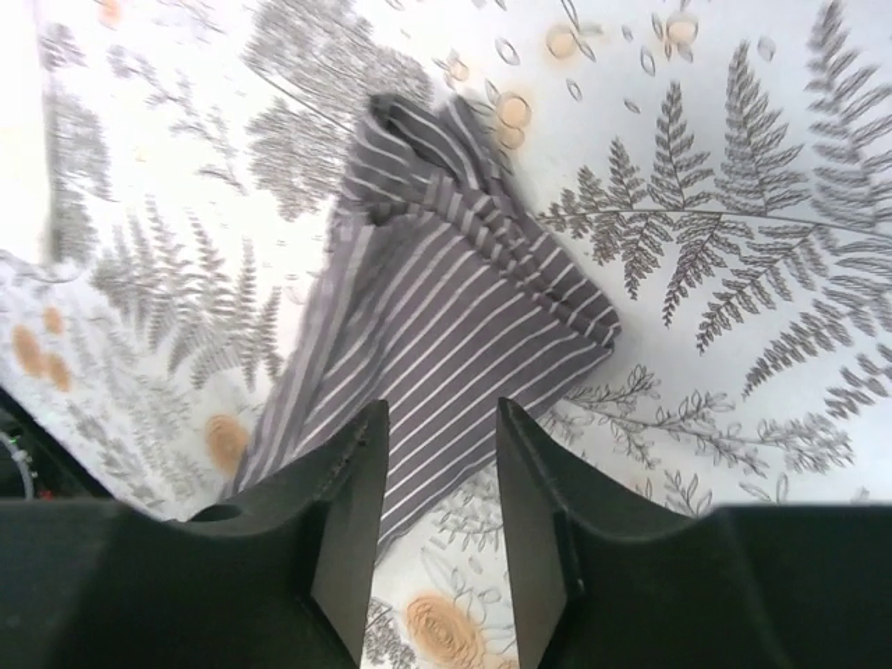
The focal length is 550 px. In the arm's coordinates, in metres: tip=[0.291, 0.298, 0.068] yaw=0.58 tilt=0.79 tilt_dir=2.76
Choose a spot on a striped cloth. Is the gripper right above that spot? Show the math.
Striped cloth: pixel (448, 307)
Where the gripper would land: (514, 364)
Offset right in the image: about -0.026 m
Offset up in the image: about 0.018 m
Image right, in the arm's axes = (cos(yaw), sin(yaw)) = (cos(0.58), sin(0.58)) = (0.836, 0.548)
Image up, in the arm's axes = (-sin(yaw), cos(yaw)) = (-0.548, 0.836)
Move = offset right * image right + offset up * image up = -0.026 * (0.836, 0.548) + 0.018 * (-0.548, 0.836) = (-0.032, 0.001) m
New position = tip + move = (0.291, 0.298) + (-0.032, 0.001) = (0.259, 0.299) m
Distance to move = sqrt((-0.032)^2 + 0.001^2) = 0.032 m
Lined up (within 0.02 m)? 0.032 >= 0.02, so no
